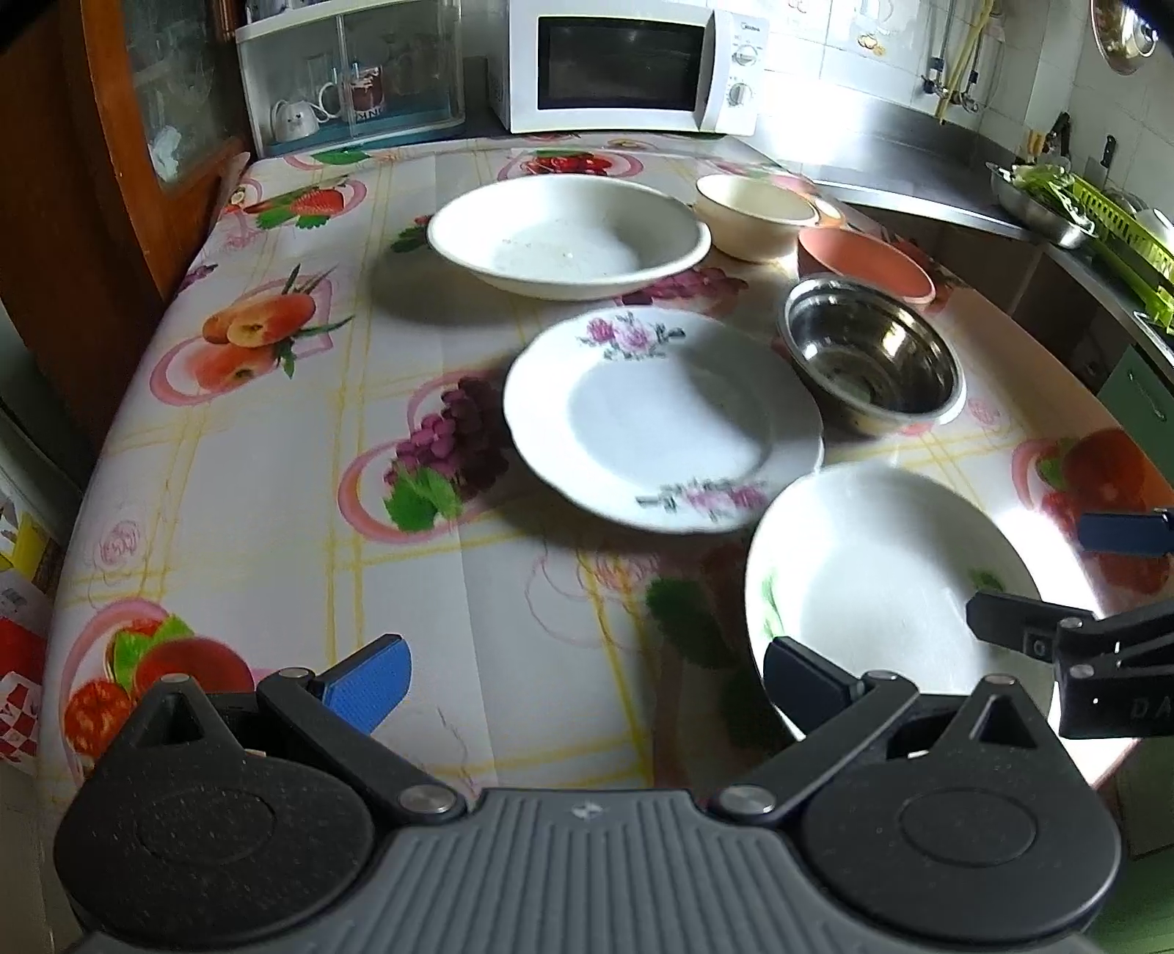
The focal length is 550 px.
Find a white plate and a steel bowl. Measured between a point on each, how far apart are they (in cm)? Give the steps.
White plate: at (662, 419), depth ≈ 29.8 cm
Steel bowl: at (878, 369), depth ≈ 33.1 cm
Difference across the image ≈ 16.7 cm
Depth difference = 33.1 - 29.8 = 3.3 cm
Straight-line distance = sqrt(difference across the image^2 + depth difference^2) = sqrt(16.7^2 + 3.3^2) = 17.0 cm
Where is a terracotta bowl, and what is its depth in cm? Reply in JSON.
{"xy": [862, 256], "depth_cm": 38.9}
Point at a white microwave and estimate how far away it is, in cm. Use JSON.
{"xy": [569, 64], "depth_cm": 61.6}
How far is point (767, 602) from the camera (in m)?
0.220
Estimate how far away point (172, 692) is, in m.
0.074
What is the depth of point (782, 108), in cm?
98.8
